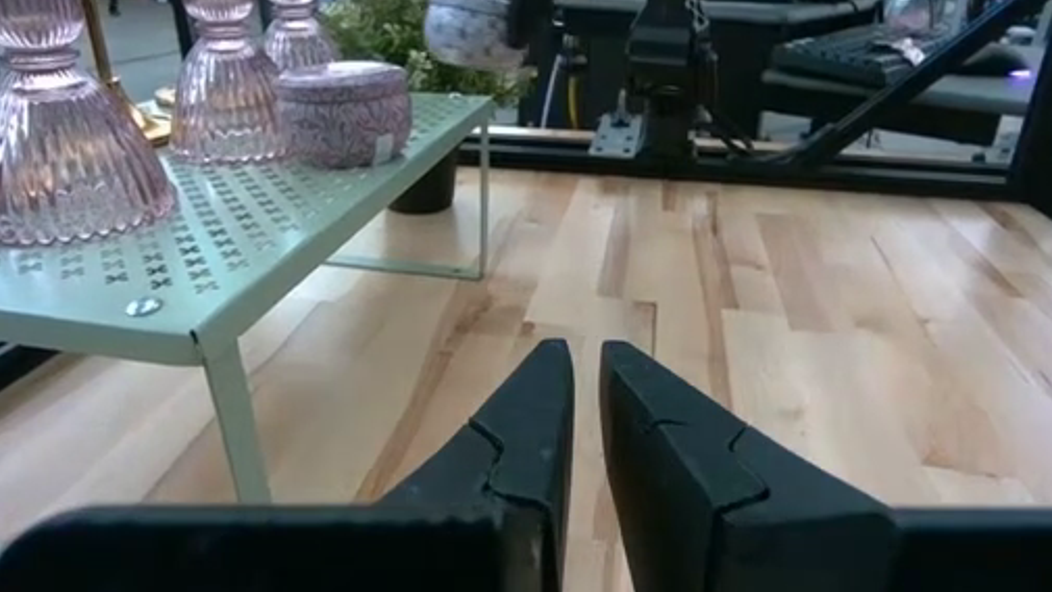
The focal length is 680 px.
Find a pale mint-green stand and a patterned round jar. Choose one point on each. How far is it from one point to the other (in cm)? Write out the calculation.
Pale mint-green stand: at (153, 297), depth ≈ 20.0 cm
Patterned round jar: at (342, 96), depth ≈ 31.6 cm
Gap across the image ≈ 8.9 cm
Depth gap = 31.6 - 20.0 = 11.6 cm
Straight-line distance = √(gap across the image² + depth gap²) = √(8.9² + 11.6²) = 14.6 cm
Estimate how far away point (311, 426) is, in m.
0.33
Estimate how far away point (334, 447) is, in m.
0.31
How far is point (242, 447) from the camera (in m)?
0.20
